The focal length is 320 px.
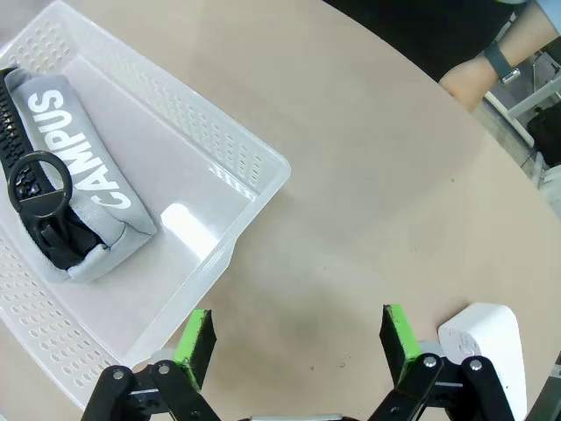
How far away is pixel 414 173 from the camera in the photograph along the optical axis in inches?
11.38

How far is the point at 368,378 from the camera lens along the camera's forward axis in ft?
0.81

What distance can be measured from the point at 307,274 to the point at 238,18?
0.909ft

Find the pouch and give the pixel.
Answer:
(88,197)

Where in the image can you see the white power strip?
(491,352)

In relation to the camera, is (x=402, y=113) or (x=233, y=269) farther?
(x=402, y=113)

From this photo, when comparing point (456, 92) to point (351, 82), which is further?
point (456, 92)

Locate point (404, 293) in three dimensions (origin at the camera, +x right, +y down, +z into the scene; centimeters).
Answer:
(11.1, 6.9, 26.5)

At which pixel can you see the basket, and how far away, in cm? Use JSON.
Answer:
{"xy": [188, 97], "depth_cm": 19.8}

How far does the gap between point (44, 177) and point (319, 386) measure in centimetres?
27.0

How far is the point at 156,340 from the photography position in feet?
0.56

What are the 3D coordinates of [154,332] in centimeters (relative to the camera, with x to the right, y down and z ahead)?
(-7.5, 6.9, 17.0)

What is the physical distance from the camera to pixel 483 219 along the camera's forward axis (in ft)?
0.96

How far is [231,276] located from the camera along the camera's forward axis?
25.1 cm

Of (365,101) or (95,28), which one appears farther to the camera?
(365,101)

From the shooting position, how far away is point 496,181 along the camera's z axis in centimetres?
30.3

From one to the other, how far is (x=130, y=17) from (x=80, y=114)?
148 mm

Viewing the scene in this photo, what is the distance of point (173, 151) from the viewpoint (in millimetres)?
264

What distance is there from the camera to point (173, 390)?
9.3 cm

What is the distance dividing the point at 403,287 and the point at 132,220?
235 mm
